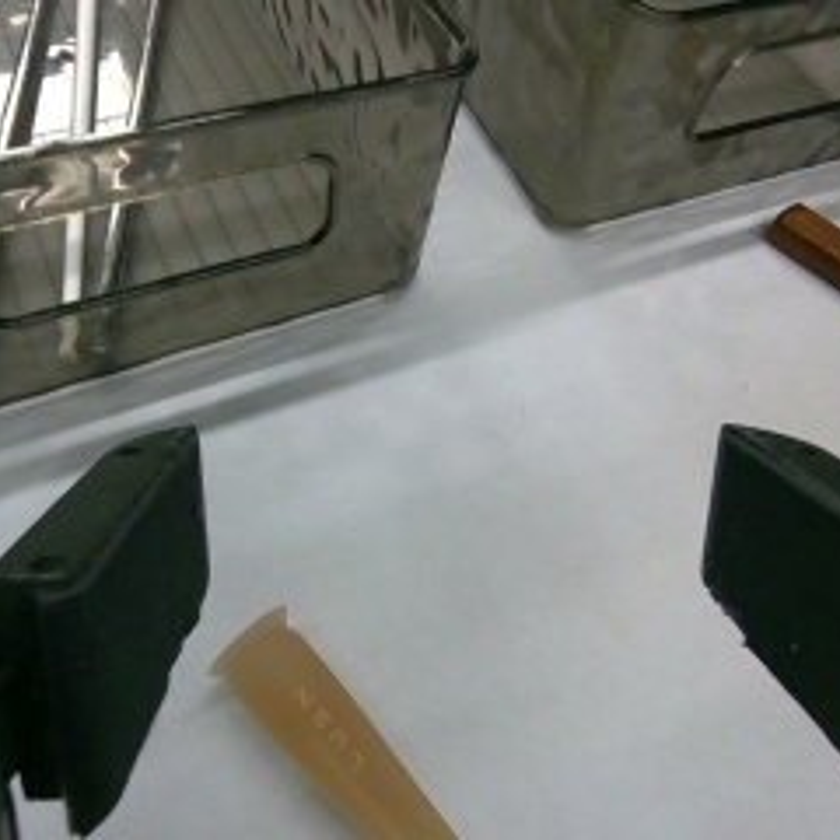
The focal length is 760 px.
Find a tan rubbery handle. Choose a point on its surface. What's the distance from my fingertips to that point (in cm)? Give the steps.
Where the fingertips would meet: at (467, 464), depth: about 11.2 cm
Tan rubbery handle: at (299, 701), depth: about 15.4 cm
Ahead = object depth - fingertip depth = 15.4 - 11.2 = 4.2 cm
Right of the fingertips: about -3.0 cm
Down from the fingertips: about 5.1 cm
Total distance = sqrt(ahead^2 + right^2 + down^2) = sqrt(4.2^2 + (-3.0)^2 + 5.1^2) = 7.3 cm
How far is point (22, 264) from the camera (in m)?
0.212
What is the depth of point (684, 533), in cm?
19.8
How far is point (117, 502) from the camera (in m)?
0.079
